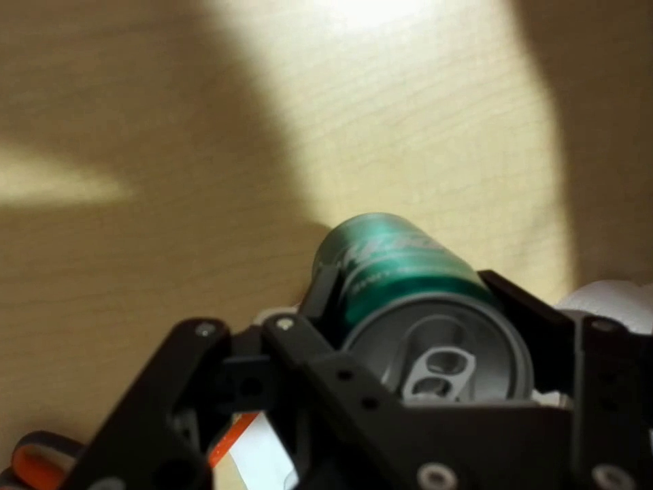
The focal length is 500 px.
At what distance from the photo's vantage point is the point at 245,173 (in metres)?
0.29

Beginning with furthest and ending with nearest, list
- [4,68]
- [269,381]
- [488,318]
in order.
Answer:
[4,68]
[488,318]
[269,381]

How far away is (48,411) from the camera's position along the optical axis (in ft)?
1.04

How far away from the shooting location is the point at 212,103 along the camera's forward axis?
0.900 feet

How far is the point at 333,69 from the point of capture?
278mm

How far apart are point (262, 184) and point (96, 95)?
0.328ft

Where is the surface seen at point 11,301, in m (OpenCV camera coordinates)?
(-0.186, 0.033, 0.292)

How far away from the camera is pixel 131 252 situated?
293mm

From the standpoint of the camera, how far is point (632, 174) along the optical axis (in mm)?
326

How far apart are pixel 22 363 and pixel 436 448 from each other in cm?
31.1

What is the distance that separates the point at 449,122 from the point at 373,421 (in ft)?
0.81

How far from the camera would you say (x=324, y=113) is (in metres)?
0.28

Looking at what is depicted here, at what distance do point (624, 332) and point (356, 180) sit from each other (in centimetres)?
19.4

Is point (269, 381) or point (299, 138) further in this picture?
point (299, 138)

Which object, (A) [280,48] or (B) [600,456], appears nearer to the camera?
(B) [600,456]

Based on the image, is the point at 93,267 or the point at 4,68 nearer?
the point at 4,68

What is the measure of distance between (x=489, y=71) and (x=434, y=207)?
3.31 inches

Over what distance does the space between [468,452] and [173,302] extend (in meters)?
0.25

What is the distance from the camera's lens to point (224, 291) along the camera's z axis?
308mm

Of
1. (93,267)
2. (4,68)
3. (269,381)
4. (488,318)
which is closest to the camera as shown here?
(269,381)

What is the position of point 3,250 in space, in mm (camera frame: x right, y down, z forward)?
(-185, 3, 283)

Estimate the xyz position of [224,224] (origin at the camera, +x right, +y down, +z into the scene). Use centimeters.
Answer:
(-6.1, -1.2, 29.6)

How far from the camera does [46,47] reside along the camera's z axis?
0.26 meters
